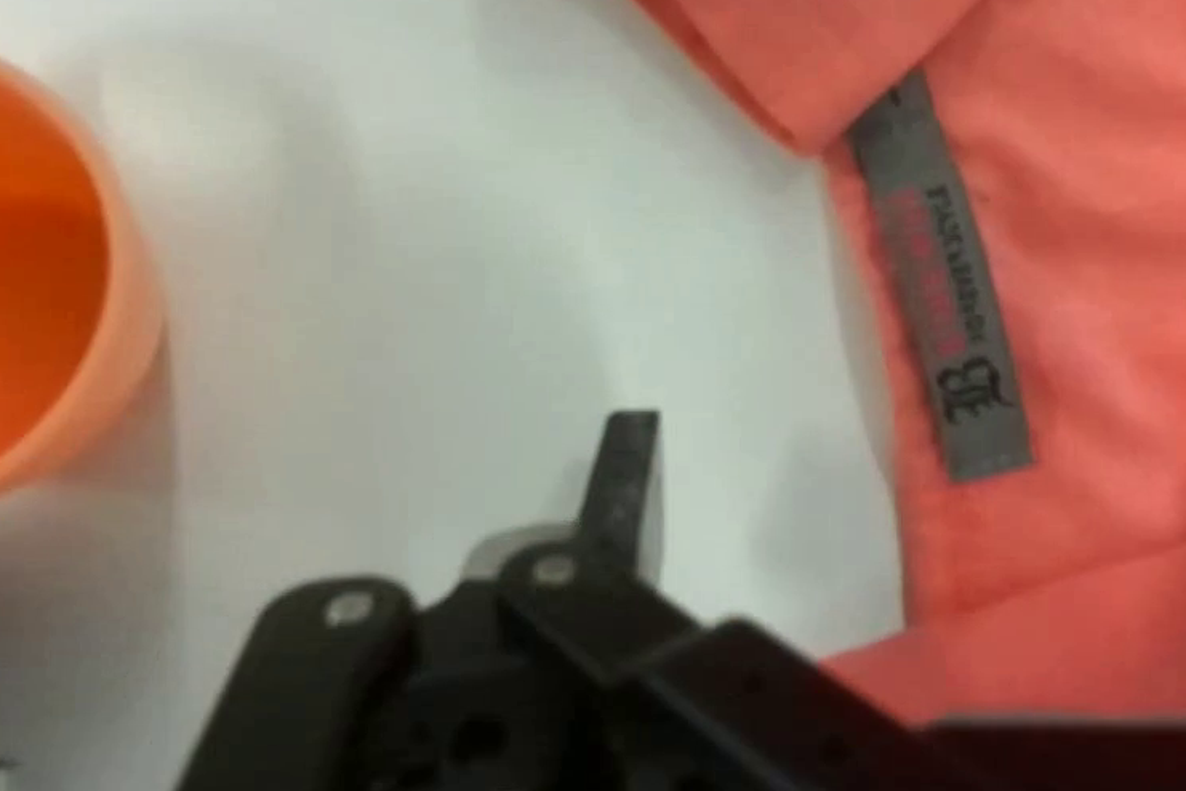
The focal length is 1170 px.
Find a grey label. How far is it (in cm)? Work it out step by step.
Position in the image: (937, 258)
Edge pixels: (887, 94), (999, 473)
Span in pixels = √((999 − 887)² + (473 − 94)²) = 395 px
Real span ≈ 5.9 cm
Depth = focal length × real span ÷ span in pixels = 1170 × 5.9 ÷ 395 = 17.5 cm
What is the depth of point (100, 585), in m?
0.175
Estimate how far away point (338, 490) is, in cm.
17.6
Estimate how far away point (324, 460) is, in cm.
17.7
